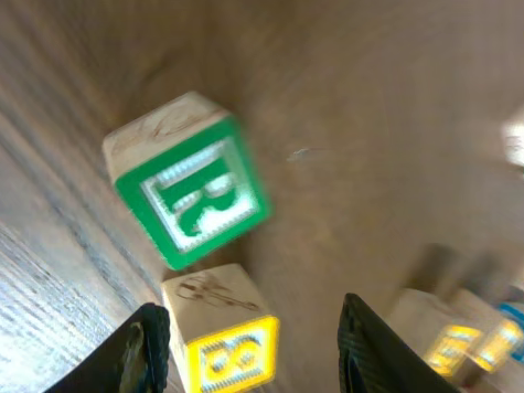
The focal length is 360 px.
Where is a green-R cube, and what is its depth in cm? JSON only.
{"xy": [178, 160], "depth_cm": 8.0}
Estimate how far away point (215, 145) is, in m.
0.08
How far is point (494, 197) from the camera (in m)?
0.20
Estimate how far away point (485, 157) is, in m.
0.18
